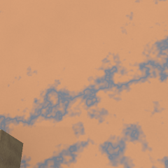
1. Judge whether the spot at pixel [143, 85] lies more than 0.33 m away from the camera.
No
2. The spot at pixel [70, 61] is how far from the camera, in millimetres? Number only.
192
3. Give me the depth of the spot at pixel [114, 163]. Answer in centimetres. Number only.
16.6
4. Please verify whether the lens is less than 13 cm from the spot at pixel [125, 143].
No
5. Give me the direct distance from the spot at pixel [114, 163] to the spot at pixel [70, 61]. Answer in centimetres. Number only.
5.9
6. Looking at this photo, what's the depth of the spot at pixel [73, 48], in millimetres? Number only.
195
